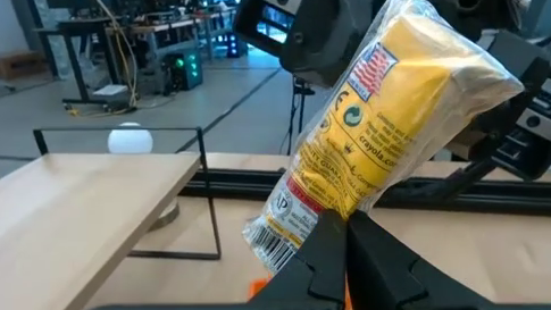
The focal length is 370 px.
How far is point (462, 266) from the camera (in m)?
0.446
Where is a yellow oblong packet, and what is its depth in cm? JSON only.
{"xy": [422, 81], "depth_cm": 8.5}
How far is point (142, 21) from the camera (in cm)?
410.0
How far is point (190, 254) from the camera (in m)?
0.484
